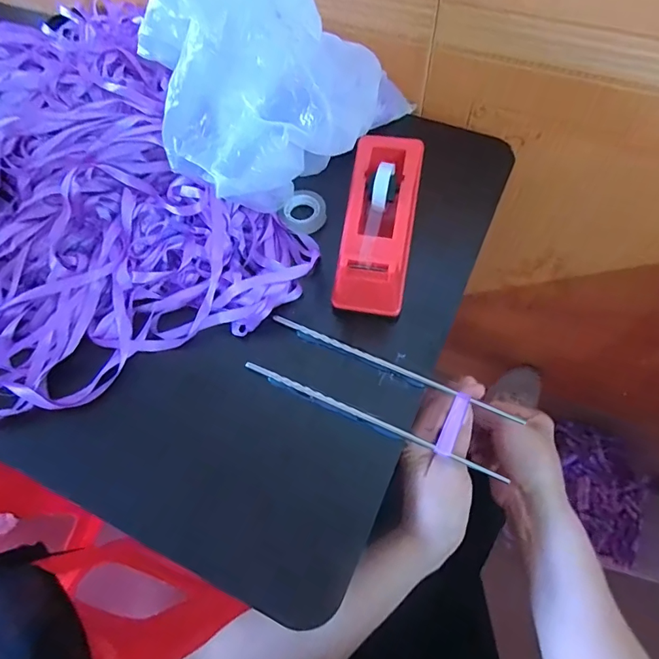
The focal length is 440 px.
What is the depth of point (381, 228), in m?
0.364
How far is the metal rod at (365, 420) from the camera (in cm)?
35.6
